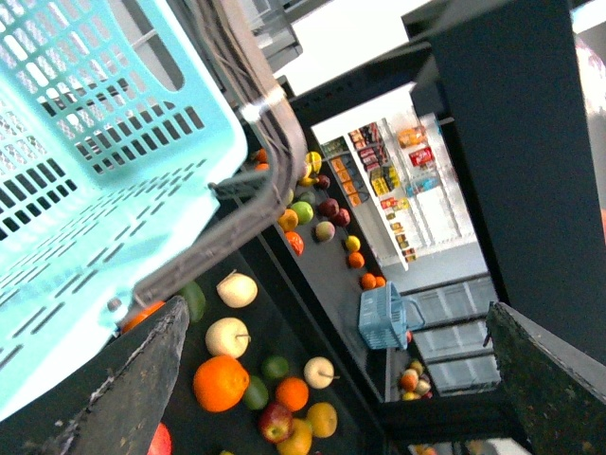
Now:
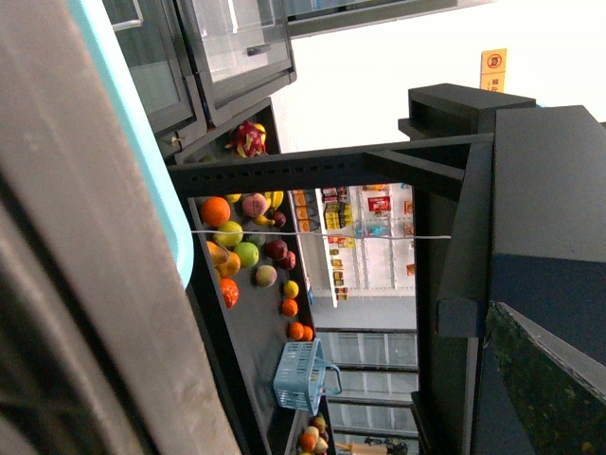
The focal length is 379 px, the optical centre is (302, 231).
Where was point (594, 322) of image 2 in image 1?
[506, 54]
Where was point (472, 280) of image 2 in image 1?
[432, 75]
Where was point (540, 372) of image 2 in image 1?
on the gripper
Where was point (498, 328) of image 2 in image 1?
on the gripper
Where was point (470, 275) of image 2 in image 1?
[432, 74]
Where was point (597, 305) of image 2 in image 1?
[502, 41]
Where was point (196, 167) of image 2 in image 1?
hidden
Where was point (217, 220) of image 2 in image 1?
hidden
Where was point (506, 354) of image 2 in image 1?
on the gripper
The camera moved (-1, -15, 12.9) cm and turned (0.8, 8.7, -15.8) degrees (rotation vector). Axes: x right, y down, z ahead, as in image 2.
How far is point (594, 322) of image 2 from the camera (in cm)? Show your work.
In image 1: (506, 54)
Lens distortion: small
Corrected for the turn = (506, 54) rotated by (-0.8, -8.7, 15.8) degrees = (472, 123)
Parallax in y = 123 - 322 = -199 px
Pixels from centre = 123 - 231 = -108 px
Depth = (focal length * move down - pixels from centre * move ahead) / parallax = (379 * (-15) - (-108) * 12.9) / (-199) = (-5685 - (-1393.2)) / (-199) = -4291.8 / (-199) = 21.6 cm
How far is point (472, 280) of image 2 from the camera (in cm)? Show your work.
In image 1: (432, 75)
Lens distortion: small
Corrected for the turn = (432, 75) rotated by (-0.8, -8.7, 15.8) degrees = (405, 120)
Parallax in y = 120 - 280 = -160 px
Pixels from centre = 120 - 231 = -111 px
Depth = (focal length * move down - pixels from centre * move ahead) / parallax = (379 * (-15) - (-111) * 12.9) / (-160) = (-5685 - (-1431.9)) / (-160) = -4253.1 / (-160) = 26.6 cm
